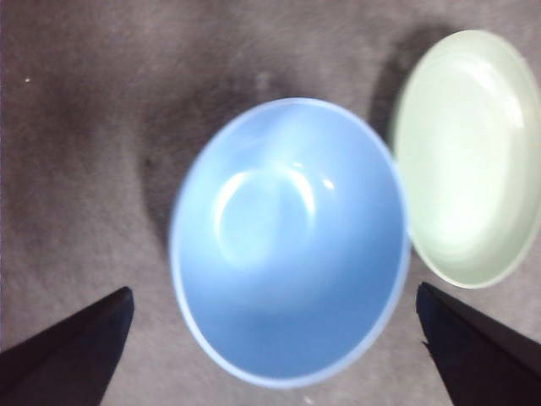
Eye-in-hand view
As shown by the wrist cam, the gripper reaches the green plate @ (467, 126) in aim by moving up.
Along the tool axis, the blue bowl @ (290, 243) sits beyond the tool tip by 11 cm.
Counting only the direction the gripper points, the green plate @ (467, 126) is ahead of the jaw tips by 22 cm.
The left/right gap between the gripper fingers and the green plate @ (467, 126) measures 16 cm right.
